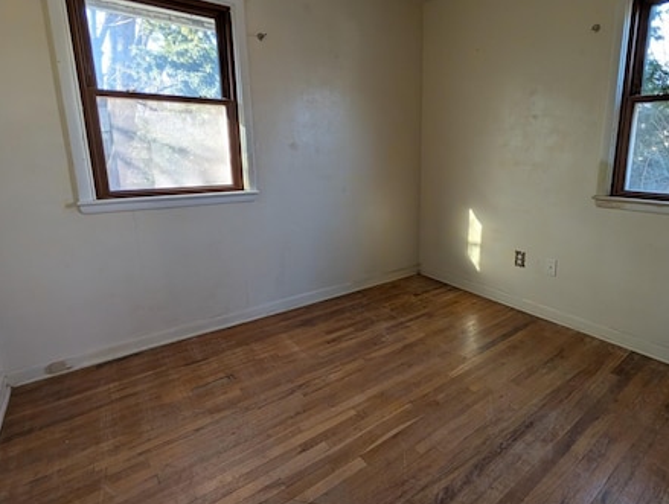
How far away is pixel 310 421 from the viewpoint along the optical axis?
1.87 m

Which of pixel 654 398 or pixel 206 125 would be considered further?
pixel 206 125

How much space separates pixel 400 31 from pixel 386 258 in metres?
2.05

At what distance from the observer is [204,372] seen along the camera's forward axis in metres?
2.34

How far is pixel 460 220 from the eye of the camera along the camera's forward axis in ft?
10.5

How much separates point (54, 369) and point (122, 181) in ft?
3.61

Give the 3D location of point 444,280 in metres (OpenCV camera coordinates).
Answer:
(1.08, 0.26, 3.49)

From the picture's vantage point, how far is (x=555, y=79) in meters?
2.24

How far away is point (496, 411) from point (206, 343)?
1.83 meters

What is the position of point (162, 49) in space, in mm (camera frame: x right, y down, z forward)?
(-1008, -1235, 2328)

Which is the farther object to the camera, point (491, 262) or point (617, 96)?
point (491, 262)

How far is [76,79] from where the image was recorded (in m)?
2.11

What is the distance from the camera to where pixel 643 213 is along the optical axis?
1.95 metres

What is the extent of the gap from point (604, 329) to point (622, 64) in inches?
66.1

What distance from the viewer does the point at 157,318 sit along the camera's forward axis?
262cm

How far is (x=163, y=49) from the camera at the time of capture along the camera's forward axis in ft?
7.65

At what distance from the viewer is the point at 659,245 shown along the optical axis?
1920 mm

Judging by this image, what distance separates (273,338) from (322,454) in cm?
109

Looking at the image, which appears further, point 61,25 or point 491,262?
point 491,262

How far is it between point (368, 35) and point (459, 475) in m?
3.03

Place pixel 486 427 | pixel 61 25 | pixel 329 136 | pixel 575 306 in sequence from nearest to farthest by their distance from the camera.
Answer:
1. pixel 486 427
2. pixel 61 25
3. pixel 575 306
4. pixel 329 136

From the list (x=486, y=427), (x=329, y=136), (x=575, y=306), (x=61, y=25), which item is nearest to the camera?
(x=486, y=427)

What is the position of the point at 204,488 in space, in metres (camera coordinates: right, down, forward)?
(-0.46, 0.88, 1.58)
